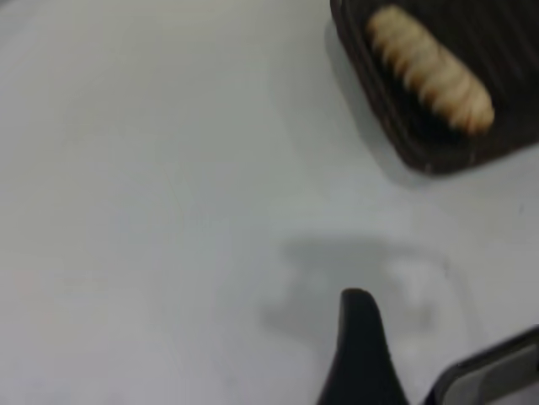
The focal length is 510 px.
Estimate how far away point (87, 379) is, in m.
0.543
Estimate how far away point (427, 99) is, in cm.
44.5
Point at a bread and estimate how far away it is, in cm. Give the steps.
Location: (429, 67)
Endpoints: (371, 17), (490, 127)
Apparent size = sqrt((490 - 371)**2 + (127 - 17)**2) = 162 px
Real size ~ 14.3 cm
Distance = focal length * real size / apparent size = 510 * 14.3 / 162 = 45.0 cm
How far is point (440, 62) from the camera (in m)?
0.433
